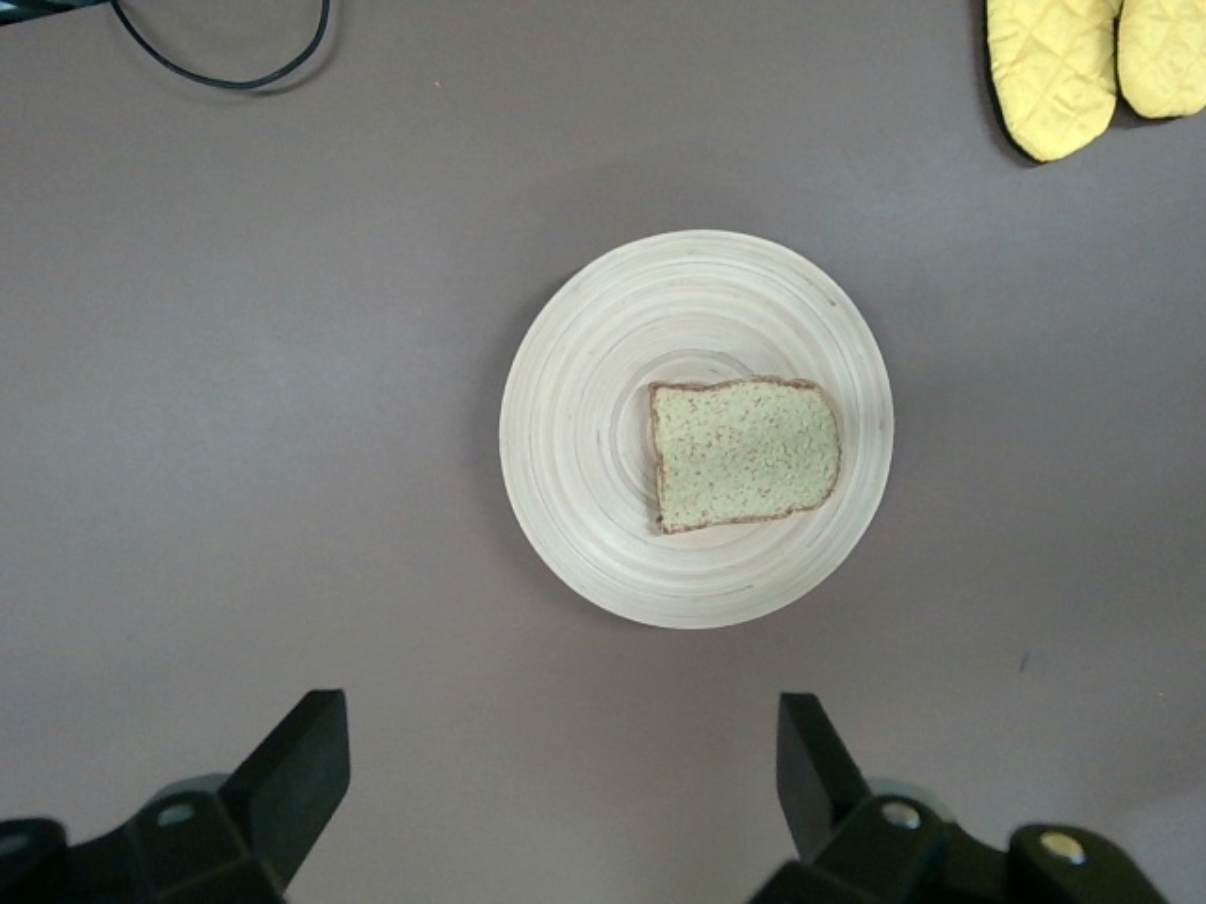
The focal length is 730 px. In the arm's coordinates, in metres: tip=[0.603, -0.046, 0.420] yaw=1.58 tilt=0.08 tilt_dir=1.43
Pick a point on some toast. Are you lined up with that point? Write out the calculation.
Toast: pixel (745, 454)
Spot straight below the gripper: (556, 490)
Offset right in the image ≈ 0.145 m
Offset up in the image ≈ 0.024 m
Image right, in the arm's axes = (cos(yaw), sin(yaw)) = (cos(1.58), sin(1.58)) = (-0.009, 1.000)
Image up, in the arm's axes = (-sin(yaw), cos(yaw)) = (-1.000, -0.009)
Move = offset right × image right + offset up × image up = 0.145 × (-0.009, 1.000) + 0.024 × (-1.000, -0.009) = (-0.025, 0.145) m
Goal = tip + move = (0.603, -0.046) + (-0.025, 0.145) = (0.578, 0.099) m
Length of the move = √((-0.025)² + 0.145²) = 0.147 m
Lined up (within 0.02 m)? 0.147 ≥ 0.02, so no
